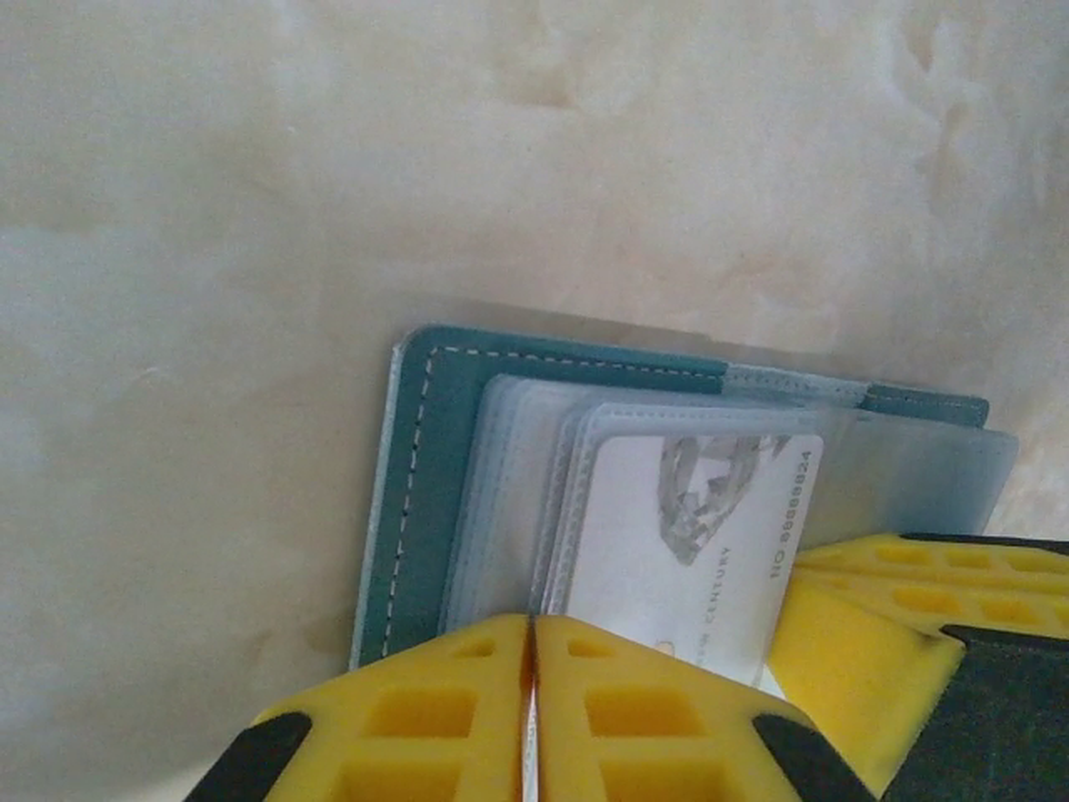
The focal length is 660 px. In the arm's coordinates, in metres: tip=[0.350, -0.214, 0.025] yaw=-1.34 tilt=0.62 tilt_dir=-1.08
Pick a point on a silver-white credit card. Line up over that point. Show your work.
Silver-white credit card: pixel (702, 535)
Where the gripper would land: (489, 609)
Offset right in the picture ≈ 0.030 m
Offset up in the picture ≈ 0.010 m
Picture right, in the arm's axes = (cos(yaw), sin(yaw)) = (cos(-1.34), sin(-1.34)) = (0.229, -0.973)
Picture up, in the arm's axes = (-sin(yaw), cos(yaw)) = (0.973, 0.229)
Move = offset right × picture right + offset up × picture up = 0.030 × (0.229, -0.973) + 0.010 × (0.973, 0.229) = (0.017, -0.027) m
Goal = tip + move = (0.350, -0.214) + (0.017, -0.027) = (0.367, -0.241) m
Distance to move = √(0.017² + (-0.027)²) = 0.032 m
Lined up before the move (within 0.02 m)? 0.032 ≥ 0.02, so no
